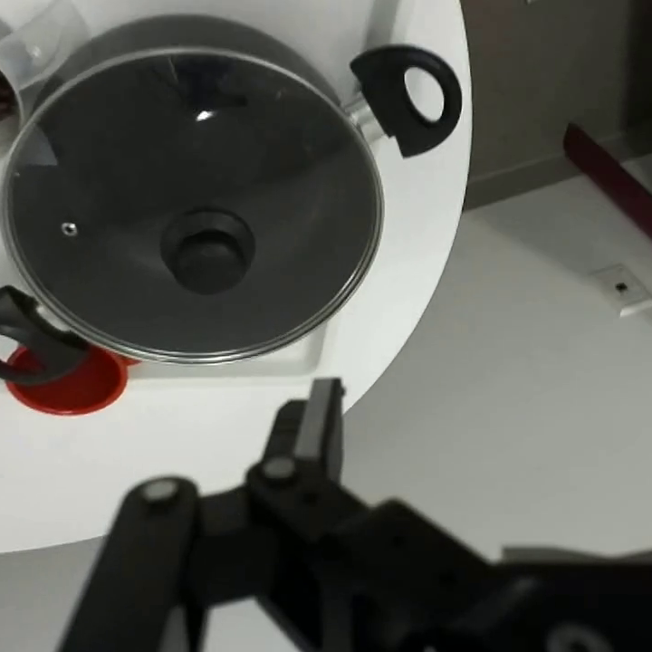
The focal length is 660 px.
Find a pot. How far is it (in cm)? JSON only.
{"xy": [191, 204], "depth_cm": 42.2}
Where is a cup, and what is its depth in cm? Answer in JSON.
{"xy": [87, 388], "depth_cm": 56.8}
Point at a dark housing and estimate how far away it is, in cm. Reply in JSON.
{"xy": [541, 602], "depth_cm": 7.7}
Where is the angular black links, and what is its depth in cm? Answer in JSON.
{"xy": [146, 562], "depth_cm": 9.0}
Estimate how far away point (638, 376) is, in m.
0.994
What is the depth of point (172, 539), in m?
0.095
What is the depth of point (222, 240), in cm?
40.8
